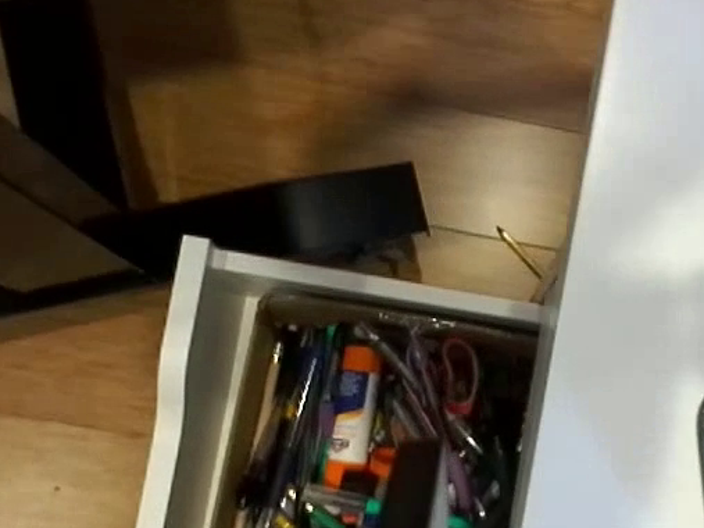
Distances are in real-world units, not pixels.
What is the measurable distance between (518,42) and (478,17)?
5.4cm

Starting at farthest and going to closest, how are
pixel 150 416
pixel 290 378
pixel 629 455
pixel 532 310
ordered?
pixel 150 416, pixel 290 378, pixel 532 310, pixel 629 455

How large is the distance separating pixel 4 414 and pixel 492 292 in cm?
54.1

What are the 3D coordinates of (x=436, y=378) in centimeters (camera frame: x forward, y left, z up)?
(72.9, -6.1, -8.2)

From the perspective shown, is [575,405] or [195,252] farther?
[195,252]

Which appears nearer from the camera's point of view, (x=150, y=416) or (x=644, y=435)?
(x=644, y=435)

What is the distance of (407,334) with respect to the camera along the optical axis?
2.396ft

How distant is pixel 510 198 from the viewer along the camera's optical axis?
1176mm

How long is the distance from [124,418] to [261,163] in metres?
0.320

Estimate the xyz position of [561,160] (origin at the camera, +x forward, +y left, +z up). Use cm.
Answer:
(117.9, -24.4, 12.1)

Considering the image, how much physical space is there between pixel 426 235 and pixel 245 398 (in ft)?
1.659

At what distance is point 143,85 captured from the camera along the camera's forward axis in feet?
3.998

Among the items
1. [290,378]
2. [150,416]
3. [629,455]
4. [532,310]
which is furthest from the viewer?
[150,416]

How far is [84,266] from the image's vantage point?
926 millimetres

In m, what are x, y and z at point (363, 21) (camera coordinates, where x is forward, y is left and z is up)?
(1.214, -0.017, 0.275)

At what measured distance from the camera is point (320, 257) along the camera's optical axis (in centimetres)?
109.0

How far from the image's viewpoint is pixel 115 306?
1.165m

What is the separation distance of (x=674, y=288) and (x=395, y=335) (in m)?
0.377

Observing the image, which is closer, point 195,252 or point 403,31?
point 195,252

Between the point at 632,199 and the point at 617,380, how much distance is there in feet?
0.227

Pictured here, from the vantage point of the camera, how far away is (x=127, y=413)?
1151 mm

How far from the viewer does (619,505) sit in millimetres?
358

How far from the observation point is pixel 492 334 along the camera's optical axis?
0.710 m
